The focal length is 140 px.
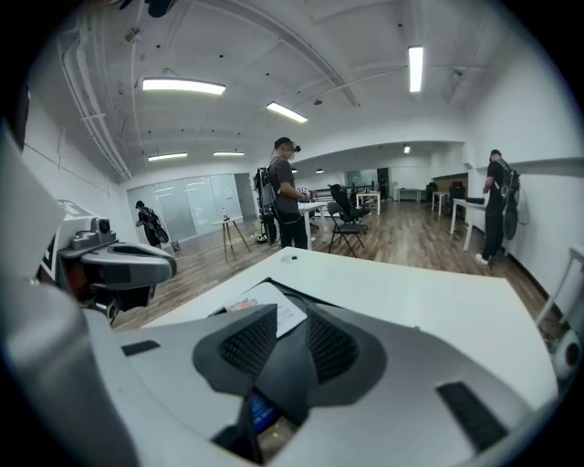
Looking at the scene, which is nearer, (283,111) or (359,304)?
(359,304)

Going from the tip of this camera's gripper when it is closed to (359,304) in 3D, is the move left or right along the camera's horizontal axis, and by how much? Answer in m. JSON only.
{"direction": "right", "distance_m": 0.141}

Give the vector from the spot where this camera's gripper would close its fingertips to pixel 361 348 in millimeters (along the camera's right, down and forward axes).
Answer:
(38, -2, -58)

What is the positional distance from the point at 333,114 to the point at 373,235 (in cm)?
353.8

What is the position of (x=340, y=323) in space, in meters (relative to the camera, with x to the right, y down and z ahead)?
(0.028, 0.051, 0.071)

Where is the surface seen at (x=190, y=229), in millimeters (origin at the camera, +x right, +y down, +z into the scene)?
(-3620, -260, 4179)

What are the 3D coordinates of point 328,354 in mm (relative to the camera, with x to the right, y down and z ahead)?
(23, 78, 74)

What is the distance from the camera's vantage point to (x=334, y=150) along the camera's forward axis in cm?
360.7

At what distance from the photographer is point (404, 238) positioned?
6.961ft

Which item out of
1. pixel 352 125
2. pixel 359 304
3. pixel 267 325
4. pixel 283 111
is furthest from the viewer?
pixel 352 125

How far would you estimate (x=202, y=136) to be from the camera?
346.3 centimetres

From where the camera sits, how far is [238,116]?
3.022 m

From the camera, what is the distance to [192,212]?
4.189 metres

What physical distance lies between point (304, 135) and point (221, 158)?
10.944 ft

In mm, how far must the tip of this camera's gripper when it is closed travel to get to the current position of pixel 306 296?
106

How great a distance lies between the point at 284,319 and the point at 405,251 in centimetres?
231.3

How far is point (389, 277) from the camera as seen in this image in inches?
11.91

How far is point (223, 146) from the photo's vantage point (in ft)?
14.559

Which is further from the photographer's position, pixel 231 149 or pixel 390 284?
pixel 231 149

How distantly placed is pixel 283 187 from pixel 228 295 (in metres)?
0.989

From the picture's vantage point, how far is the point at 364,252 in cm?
193.9

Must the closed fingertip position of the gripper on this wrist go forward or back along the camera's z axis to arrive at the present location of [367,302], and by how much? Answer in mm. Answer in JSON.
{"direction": "forward", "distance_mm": 144}

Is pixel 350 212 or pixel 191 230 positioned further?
pixel 191 230

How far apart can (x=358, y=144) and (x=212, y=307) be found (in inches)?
173.31

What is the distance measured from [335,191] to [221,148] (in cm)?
488.2

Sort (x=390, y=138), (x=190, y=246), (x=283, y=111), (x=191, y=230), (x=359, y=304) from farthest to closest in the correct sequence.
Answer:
(x=191, y=230) → (x=190, y=246) → (x=390, y=138) → (x=283, y=111) → (x=359, y=304)

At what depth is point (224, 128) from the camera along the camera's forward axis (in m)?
3.457
